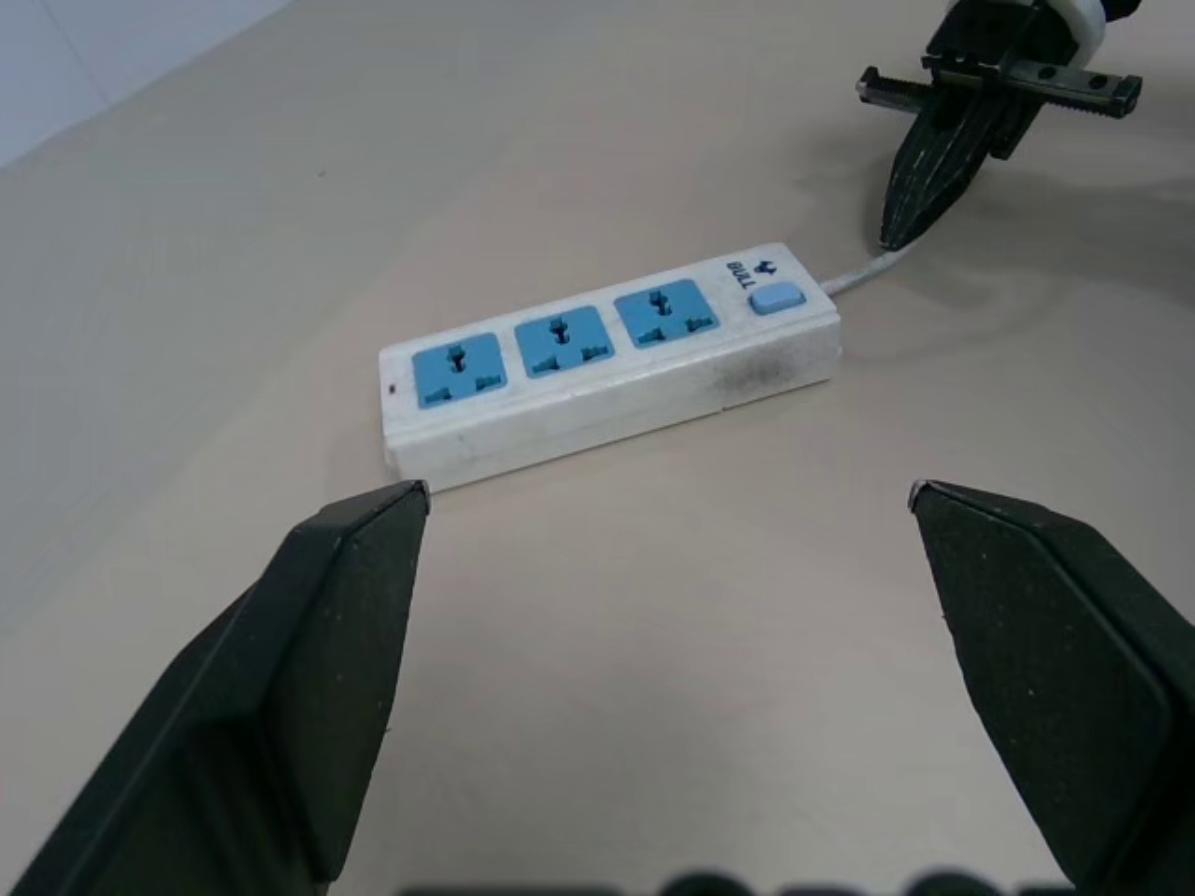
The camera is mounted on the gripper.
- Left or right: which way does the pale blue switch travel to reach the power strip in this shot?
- left
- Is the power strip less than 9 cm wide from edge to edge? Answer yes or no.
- yes
